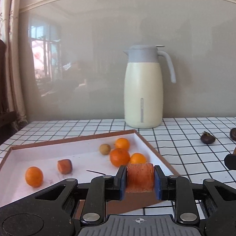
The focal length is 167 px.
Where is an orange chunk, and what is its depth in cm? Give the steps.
Position in the image: (140, 176)
Endpoints: (139, 163), (140, 192)
Size in the image = √((140 − 139)² + (192 − 163)²) = 29 px
Real size ≈ 2.4 cm
Depth = focal length × real size ÷ size in the image = 167 × 2.4 ÷ 29 = 13.8 cm
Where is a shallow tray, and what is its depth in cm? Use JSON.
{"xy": [13, 174], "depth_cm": 29.0}
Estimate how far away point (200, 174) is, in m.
0.322
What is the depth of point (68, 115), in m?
0.678
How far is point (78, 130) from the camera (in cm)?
54.1
